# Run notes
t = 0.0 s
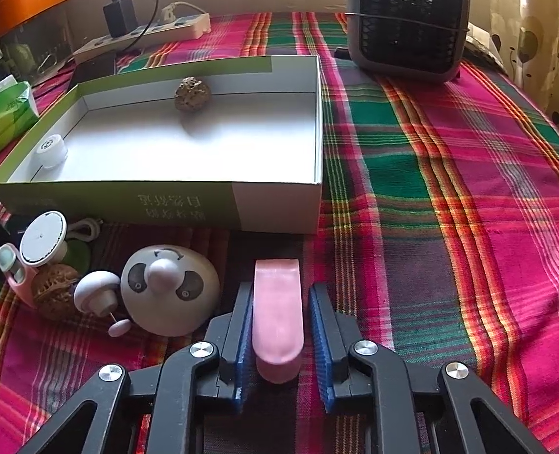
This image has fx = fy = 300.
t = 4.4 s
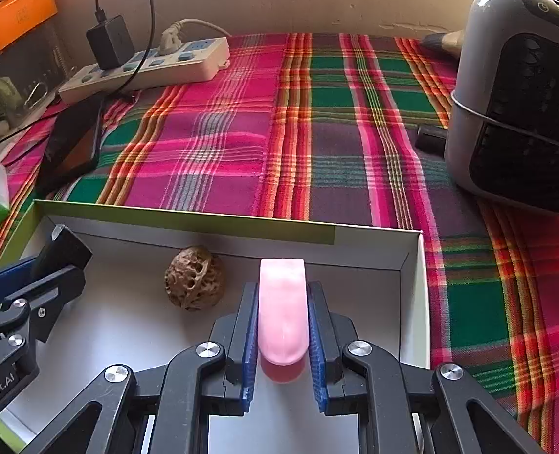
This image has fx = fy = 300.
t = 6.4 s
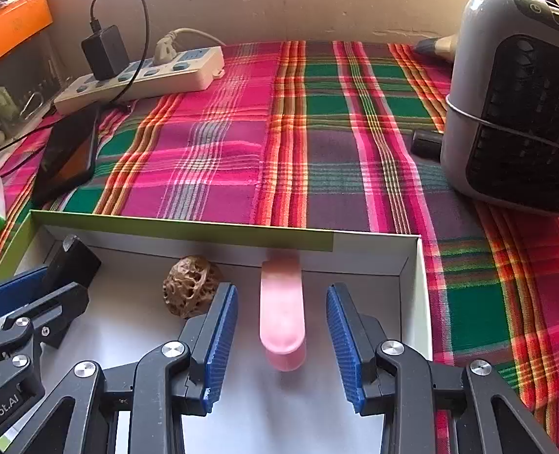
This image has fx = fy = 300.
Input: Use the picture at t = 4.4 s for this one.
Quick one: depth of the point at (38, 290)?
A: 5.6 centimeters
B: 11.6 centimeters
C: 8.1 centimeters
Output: B
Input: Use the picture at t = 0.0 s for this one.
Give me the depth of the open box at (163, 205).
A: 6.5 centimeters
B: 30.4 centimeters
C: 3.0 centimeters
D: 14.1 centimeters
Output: D
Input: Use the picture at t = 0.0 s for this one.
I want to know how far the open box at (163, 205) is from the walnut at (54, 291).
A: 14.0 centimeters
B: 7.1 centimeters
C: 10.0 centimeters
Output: B
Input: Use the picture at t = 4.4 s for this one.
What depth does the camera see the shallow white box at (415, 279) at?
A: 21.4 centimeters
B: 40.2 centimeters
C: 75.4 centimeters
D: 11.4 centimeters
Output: D
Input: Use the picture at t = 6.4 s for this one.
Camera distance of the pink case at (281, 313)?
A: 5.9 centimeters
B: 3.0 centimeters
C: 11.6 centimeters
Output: C
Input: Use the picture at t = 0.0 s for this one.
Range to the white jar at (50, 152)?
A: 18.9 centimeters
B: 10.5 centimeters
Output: A
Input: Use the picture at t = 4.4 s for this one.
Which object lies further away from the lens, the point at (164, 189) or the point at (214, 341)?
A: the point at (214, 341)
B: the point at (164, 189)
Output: B
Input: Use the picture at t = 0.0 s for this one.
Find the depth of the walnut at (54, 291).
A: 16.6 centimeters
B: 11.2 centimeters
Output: B
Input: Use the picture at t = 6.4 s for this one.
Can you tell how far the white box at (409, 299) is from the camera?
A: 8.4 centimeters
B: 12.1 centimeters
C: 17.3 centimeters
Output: B
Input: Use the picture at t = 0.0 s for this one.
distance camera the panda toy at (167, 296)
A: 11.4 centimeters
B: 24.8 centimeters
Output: A
